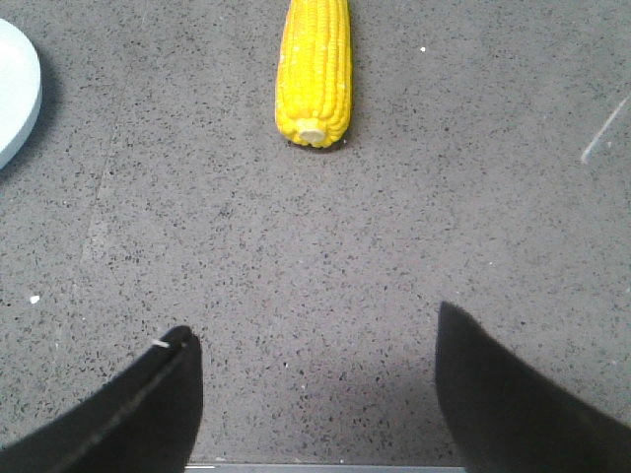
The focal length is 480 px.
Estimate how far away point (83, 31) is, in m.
0.392
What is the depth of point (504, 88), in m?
0.370
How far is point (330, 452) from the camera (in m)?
0.251
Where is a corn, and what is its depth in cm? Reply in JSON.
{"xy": [314, 88], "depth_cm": 31.2}
